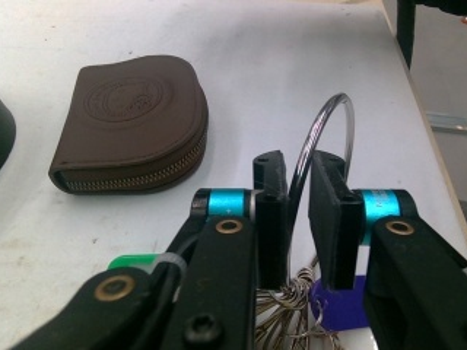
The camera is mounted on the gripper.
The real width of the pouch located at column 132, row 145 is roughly 0.083 m.
